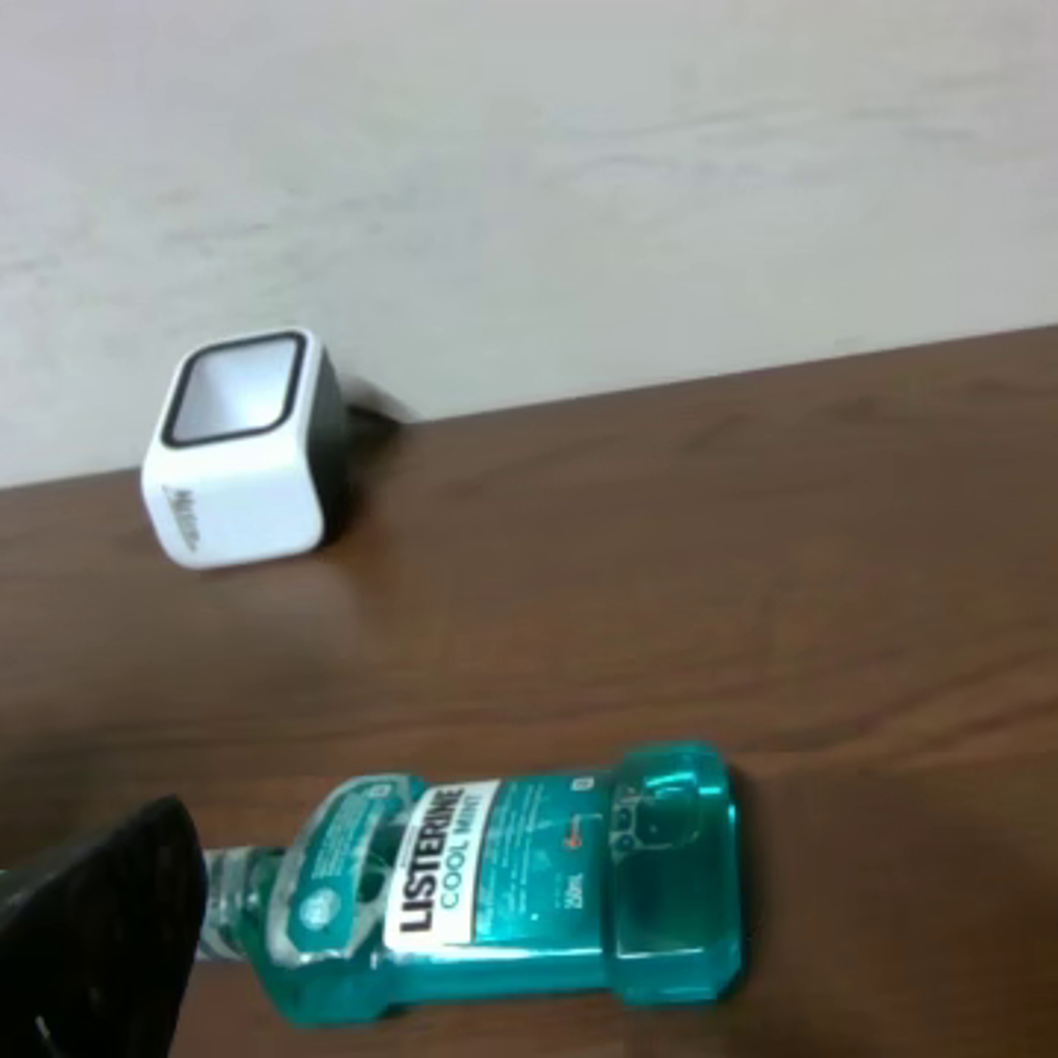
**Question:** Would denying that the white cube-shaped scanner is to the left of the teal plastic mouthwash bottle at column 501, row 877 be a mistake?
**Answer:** yes

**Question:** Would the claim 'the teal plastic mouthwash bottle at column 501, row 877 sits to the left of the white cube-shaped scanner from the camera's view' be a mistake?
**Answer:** yes

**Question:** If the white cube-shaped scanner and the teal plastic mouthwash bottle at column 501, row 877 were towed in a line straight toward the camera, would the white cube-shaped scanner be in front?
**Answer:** no

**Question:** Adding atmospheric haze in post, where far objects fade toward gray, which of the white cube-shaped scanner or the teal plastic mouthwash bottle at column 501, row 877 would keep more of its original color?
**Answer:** the teal plastic mouthwash bottle

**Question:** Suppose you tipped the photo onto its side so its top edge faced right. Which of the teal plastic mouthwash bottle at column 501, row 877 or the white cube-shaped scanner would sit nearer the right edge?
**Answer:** the white cube-shaped scanner

